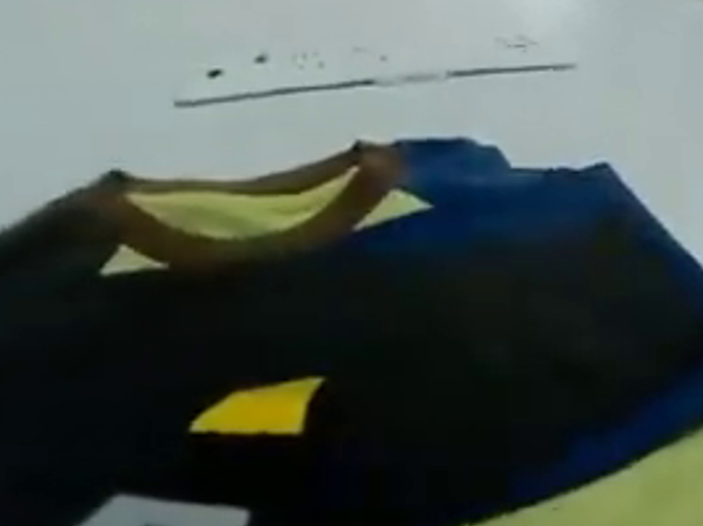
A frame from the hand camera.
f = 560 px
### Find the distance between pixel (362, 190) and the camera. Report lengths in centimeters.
24.0 centimeters

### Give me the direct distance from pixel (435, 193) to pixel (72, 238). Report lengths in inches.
6.2 inches

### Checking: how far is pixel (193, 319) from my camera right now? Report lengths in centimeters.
18.8 centimeters

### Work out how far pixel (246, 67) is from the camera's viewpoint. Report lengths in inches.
13.0 inches

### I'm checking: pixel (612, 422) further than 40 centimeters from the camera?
Nope

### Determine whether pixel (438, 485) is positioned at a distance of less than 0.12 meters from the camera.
Nope

